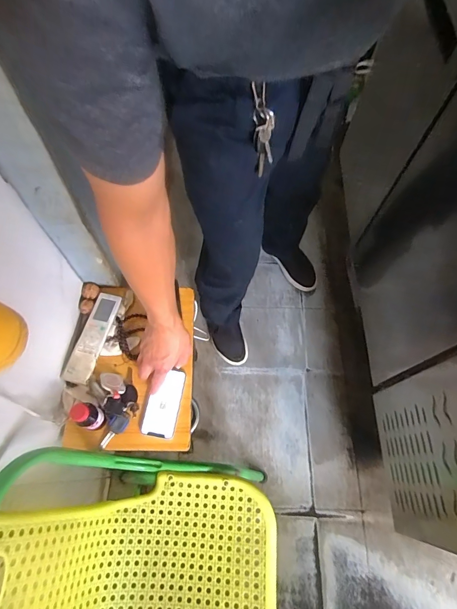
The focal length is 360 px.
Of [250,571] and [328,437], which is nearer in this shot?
[250,571]

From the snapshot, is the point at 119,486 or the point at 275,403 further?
the point at 275,403

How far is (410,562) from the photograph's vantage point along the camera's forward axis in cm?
93.8

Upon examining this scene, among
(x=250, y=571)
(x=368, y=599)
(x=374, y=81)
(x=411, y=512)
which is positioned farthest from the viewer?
(x=374, y=81)

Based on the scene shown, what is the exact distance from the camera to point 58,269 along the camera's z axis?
26.14 inches

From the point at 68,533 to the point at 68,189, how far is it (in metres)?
0.534

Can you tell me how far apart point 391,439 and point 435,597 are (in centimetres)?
45.9

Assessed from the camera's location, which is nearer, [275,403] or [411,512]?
[411,512]

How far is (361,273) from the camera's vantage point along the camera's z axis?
4.080 ft

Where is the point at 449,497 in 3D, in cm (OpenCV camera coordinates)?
(39.1, 34.3, 63.9)

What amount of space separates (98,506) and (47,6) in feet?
2.281

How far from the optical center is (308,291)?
1276mm

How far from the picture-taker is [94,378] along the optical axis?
2.270ft

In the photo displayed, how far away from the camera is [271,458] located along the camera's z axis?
3.450ft

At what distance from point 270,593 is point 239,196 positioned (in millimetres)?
708

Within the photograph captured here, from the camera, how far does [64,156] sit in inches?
19.89

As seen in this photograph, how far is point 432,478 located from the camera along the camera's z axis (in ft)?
2.244

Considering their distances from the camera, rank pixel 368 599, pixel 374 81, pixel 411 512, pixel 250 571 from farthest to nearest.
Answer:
1. pixel 374 81
2. pixel 368 599
3. pixel 411 512
4. pixel 250 571

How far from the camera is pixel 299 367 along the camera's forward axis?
1157 mm

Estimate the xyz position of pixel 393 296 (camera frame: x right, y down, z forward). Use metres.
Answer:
(0.523, -0.024, 1.159)

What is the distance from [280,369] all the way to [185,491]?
1.779 feet

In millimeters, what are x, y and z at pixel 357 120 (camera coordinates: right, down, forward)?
(414, -590, 1192)

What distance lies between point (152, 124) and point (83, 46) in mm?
87
